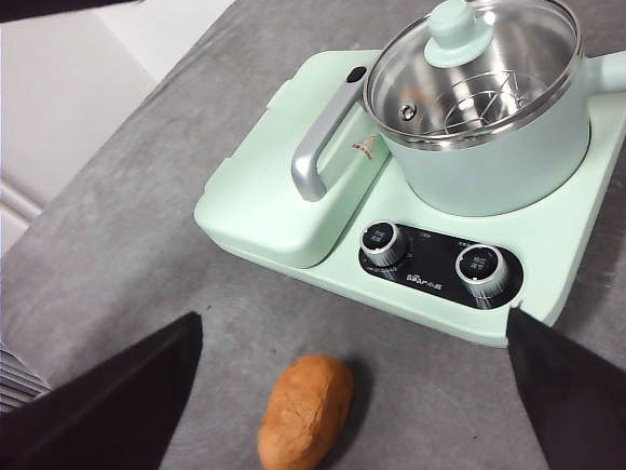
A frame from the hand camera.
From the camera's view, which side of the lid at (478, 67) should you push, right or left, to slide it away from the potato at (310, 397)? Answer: left
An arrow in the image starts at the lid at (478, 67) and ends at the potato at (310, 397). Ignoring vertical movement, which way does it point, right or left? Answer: left
